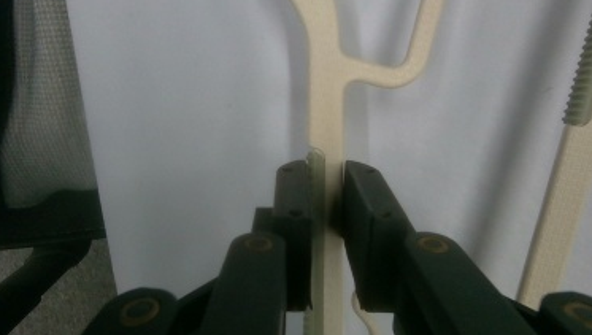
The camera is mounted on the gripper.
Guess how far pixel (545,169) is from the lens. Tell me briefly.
Somewhere near 12.7cm.
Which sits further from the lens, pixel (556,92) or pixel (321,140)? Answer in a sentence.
Pixel (556,92) lies farther out.
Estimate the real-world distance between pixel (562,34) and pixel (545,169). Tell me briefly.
About 4.8cm apart.
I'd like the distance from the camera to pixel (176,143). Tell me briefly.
Looks like 12.9cm.
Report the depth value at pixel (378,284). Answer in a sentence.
The camera is 7.4cm from pixel (378,284).
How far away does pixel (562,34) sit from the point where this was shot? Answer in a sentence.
I'd estimate 11.9cm.
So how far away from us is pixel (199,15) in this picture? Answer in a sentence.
I'd say 12.2cm.
